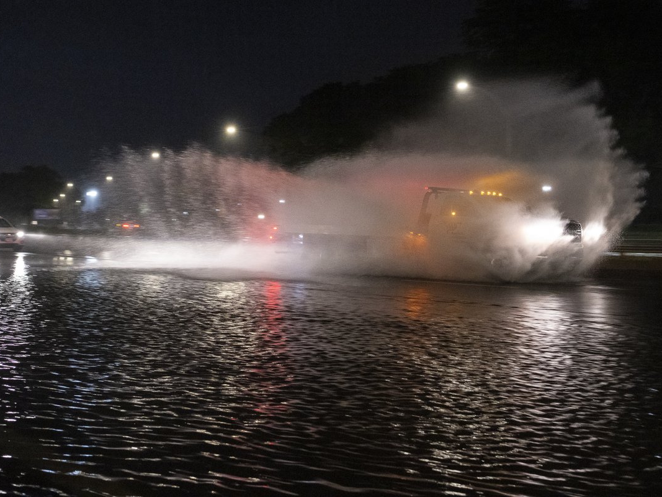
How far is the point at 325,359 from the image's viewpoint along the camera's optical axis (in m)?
9.36

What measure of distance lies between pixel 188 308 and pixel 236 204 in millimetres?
31402

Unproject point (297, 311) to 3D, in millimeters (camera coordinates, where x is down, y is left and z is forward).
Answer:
(975, 519, 13821)

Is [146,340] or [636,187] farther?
[636,187]

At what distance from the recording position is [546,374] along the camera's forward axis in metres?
8.54

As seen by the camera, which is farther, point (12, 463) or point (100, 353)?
point (100, 353)

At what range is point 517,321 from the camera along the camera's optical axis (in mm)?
12672

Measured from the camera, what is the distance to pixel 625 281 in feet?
69.7

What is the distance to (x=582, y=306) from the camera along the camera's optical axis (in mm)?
14831

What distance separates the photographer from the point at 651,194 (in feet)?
212

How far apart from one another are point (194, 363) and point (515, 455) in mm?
4258

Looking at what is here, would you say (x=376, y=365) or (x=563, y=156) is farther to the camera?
(x=563, y=156)

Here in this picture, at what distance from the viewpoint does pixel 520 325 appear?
12.2 meters

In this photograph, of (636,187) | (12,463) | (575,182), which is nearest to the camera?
(12,463)

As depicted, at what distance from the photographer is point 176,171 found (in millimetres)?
62481

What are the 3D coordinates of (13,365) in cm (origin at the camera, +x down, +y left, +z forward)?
(116, 313, 878)

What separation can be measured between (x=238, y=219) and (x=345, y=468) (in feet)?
123

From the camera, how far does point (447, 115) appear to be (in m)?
43.9

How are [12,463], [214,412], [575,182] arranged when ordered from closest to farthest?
1. [12,463]
2. [214,412]
3. [575,182]

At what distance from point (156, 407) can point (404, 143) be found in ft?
118

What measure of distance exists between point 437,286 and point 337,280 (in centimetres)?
275

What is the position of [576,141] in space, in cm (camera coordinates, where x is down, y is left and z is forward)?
(-383, -878, 3215)

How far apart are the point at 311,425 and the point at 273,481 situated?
1426 mm
